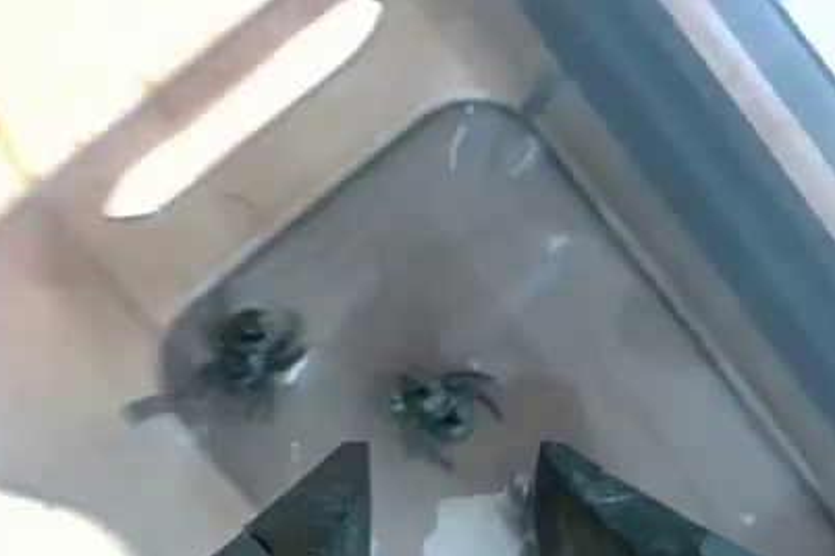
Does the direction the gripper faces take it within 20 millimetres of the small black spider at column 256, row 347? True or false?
false
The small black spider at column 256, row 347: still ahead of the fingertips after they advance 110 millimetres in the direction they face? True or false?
false
